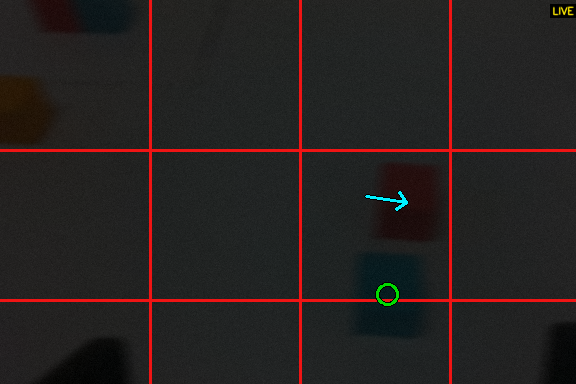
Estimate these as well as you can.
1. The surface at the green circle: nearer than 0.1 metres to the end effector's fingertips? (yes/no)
no
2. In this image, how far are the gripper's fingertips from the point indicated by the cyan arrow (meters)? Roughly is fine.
0.27 metres
